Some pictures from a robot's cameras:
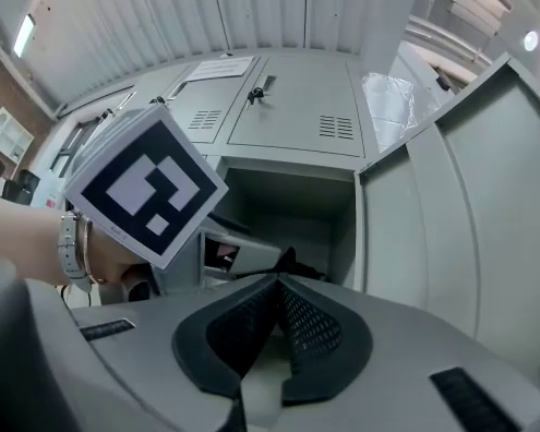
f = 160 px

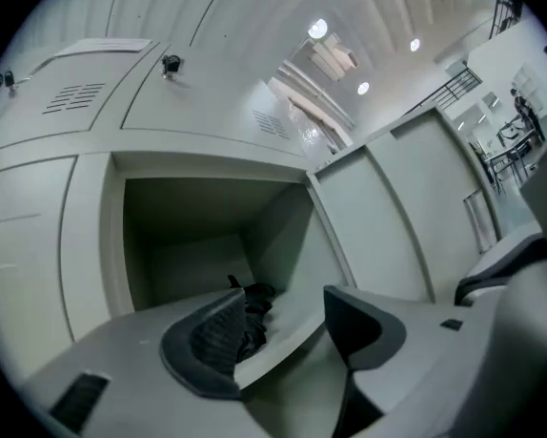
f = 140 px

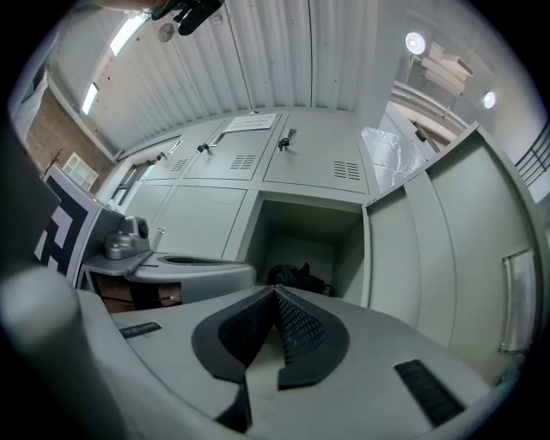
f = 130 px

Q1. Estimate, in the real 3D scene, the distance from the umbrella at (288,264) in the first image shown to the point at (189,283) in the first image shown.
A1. It comes to 33.7 cm.

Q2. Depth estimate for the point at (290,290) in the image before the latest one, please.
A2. Looks like 36.4 cm.

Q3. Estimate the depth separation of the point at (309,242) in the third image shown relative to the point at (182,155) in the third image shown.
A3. The point at (309,242) in the third image shown is 17.3 cm farther back.

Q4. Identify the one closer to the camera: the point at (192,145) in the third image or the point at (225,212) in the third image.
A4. Going with the point at (225,212) in the third image.

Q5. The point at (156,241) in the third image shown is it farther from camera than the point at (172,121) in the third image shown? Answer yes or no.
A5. No.

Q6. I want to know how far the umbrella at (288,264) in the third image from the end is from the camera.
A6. Maybe 41.9 cm.

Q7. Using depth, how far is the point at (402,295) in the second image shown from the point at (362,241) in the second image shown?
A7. That's roughly 10.4 cm.

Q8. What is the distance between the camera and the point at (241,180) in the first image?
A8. Maybe 36.7 cm.

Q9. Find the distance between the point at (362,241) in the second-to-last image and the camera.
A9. About 19.2 cm from the camera.

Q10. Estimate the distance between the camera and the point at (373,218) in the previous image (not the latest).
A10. Close to 18.2 cm.

